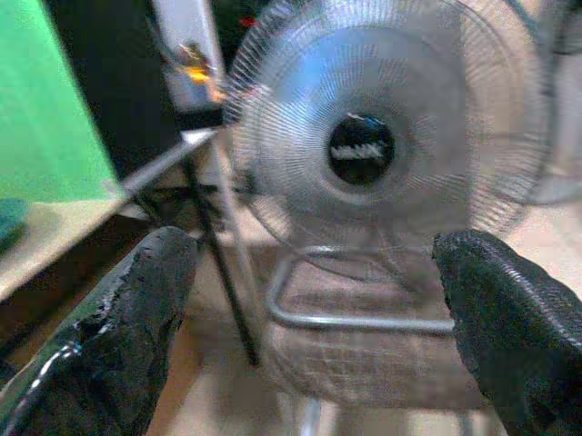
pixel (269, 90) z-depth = 19.4 inches
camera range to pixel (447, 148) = 16.6 inches
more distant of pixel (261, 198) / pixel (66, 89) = pixel (261, 198)
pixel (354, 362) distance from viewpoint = 21.0 inches
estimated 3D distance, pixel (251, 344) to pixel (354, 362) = 20.8 inches
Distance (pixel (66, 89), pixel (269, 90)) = 9.6 inches
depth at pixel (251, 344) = 39.5 inches
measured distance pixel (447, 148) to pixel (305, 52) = 8.1 inches
